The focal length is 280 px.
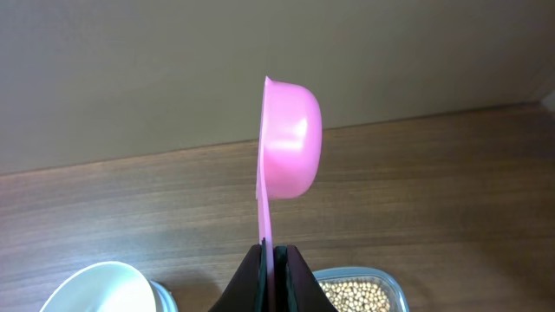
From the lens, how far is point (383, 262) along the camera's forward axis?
0.443 m

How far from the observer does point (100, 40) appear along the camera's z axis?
1.235 ft

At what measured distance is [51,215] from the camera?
56.5cm

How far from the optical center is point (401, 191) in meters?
0.500

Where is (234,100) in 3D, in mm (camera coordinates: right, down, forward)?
(-71, -97, 499)

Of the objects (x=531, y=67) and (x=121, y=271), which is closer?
(x=121, y=271)

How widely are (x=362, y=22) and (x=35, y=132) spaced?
60.4 cm

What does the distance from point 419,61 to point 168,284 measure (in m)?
0.554

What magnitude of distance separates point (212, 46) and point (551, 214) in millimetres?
593

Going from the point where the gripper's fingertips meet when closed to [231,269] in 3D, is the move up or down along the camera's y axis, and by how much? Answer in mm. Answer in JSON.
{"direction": "down", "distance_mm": 155}

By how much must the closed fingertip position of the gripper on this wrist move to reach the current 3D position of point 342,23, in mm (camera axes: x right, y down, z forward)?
(94, -217, 292)

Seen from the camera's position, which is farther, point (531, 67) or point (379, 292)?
point (531, 67)

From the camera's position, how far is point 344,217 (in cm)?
48.9

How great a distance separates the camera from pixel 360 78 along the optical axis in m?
0.479

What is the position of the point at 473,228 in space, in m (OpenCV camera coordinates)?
(0.323, 0.119, 0.453)

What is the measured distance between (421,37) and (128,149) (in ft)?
1.914

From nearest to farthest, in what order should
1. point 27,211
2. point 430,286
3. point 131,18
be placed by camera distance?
point 131,18, point 430,286, point 27,211

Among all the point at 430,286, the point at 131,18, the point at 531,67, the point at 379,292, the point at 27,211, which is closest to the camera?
the point at 131,18

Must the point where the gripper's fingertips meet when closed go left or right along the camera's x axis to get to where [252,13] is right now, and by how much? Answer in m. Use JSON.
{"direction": "left", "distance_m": 0.028}

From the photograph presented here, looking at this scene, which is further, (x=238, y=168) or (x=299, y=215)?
(x=238, y=168)

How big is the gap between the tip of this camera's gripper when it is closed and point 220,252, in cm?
42.1

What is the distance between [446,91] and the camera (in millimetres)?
524

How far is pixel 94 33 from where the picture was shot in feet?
1.206

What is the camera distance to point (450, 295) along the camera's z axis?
40.7 centimetres

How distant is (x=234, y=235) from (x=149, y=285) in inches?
6.40

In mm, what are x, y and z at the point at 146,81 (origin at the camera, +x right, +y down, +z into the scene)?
(-204, -117, 445)

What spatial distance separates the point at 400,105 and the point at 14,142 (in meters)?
0.761
